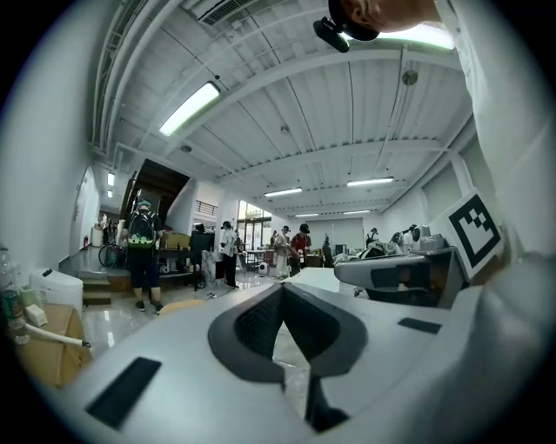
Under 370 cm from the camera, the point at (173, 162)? Yes
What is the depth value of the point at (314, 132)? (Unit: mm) 1887 mm or so.
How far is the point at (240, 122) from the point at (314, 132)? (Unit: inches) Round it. 47 in or so.
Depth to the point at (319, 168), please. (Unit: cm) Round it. 298 cm, roughly.
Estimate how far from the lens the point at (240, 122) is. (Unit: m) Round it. The point at (240, 122) sits about 1.71 m away.
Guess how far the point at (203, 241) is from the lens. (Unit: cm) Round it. Its depth is about 328 cm.
